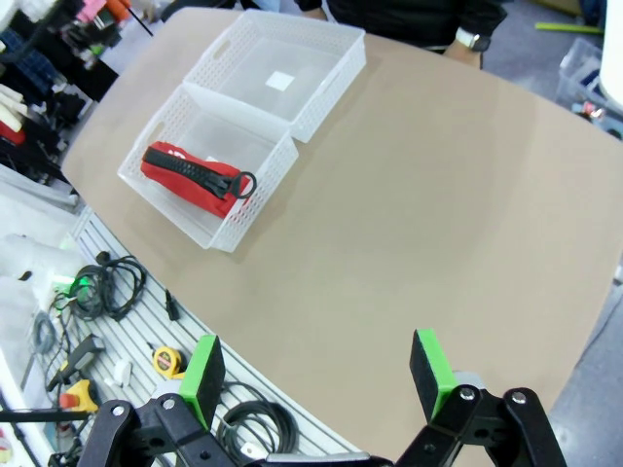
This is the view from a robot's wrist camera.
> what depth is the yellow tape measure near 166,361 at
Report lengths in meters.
Looks like 0.644 meters.
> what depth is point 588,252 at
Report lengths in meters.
Looks like 0.380 meters.
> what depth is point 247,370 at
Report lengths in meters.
Looks like 0.627 meters.
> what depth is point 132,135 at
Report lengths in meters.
Looks like 0.724 meters.
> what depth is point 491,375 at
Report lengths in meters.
Looks like 0.386 meters.
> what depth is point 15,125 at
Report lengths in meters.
Looks like 1.475 meters.
